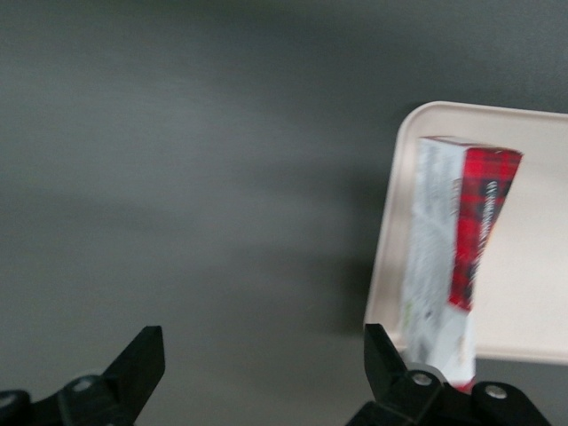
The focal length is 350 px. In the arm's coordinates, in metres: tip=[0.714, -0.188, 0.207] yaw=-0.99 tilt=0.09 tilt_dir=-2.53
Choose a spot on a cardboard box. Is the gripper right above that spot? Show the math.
Cardboard box: at (457, 266)
Spot straight below the gripper: (272, 220)
Offset right in the picture ≈ 0.139 m
Offset up in the picture ≈ -0.009 m
Picture right, in the arm's axes = (cos(yaw), sin(yaw)) = (cos(-0.99), sin(-0.99)) = (0.549, -0.836)
Picture up, in the arm's axes = (-sin(yaw), cos(yaw)) = (0.836, 0.549)
Move = offset right × picture right + offset up × picture up = 0.139 × (0.549, -0.836) + (-0.009) × (0.836, 0.549) = (0.069, -0.121) m
New position = tip + move = (0.714, -0.188) + (0.069, -0.121) = (0.783, -0.309) m
Distance to move = √(0.069² + (-0.121)²) = 0.139 m
Lined up (within 0.02 m)? 0.139 ≥ 0.02, so no
